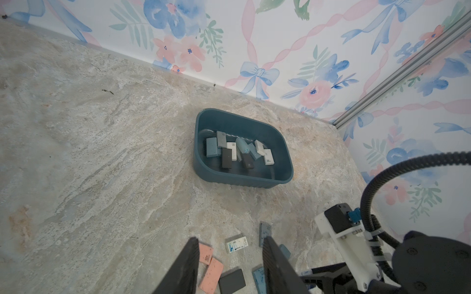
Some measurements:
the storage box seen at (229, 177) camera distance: 33 cm.
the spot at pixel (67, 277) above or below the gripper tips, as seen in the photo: Below.
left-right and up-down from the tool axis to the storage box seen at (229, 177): Left: 1 cm, down: 11 cm.
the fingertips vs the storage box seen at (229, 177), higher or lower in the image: Lower.
